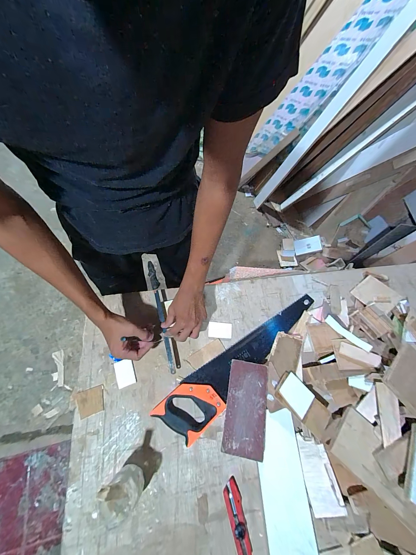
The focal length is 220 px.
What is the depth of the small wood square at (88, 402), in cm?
52.9
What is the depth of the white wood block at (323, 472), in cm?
48.0
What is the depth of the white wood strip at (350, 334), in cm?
58.3
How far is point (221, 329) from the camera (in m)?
0.615
